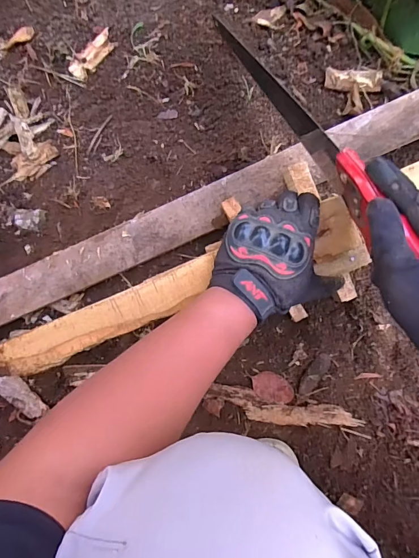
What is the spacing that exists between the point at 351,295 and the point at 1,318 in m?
0.49

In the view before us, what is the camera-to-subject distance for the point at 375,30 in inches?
22.38

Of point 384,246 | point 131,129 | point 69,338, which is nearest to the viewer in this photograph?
point 384,246

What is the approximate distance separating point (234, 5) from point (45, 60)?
325 millimetres

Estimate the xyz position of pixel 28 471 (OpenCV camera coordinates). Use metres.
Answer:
(-0.102, 0.108, 0.215)

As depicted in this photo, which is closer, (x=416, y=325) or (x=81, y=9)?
(x=416, y=325)

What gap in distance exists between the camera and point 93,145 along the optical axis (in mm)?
590

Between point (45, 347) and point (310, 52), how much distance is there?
574 mm

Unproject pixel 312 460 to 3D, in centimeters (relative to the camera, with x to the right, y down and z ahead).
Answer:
(14.4, 25.4, 53.7)

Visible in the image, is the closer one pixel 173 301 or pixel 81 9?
pixel 173 301

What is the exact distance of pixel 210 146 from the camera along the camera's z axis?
1.905 feet

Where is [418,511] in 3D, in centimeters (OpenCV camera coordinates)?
(28.9, 32.2, 53.1)

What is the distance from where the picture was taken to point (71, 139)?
592 mm

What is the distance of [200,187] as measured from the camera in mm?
561

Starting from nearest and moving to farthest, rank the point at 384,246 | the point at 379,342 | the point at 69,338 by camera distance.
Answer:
the point at 384,246, the point at 69,338, the point at 379,342

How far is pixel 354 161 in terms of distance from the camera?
35.9cm

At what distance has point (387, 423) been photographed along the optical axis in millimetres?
531

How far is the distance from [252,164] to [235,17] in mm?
282

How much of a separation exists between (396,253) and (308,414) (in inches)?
11.82

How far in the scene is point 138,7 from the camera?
26.23 inches

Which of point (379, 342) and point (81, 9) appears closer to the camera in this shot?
point (379, 342)

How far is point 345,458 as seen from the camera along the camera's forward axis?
0.53 m

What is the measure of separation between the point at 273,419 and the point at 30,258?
435 millimetres
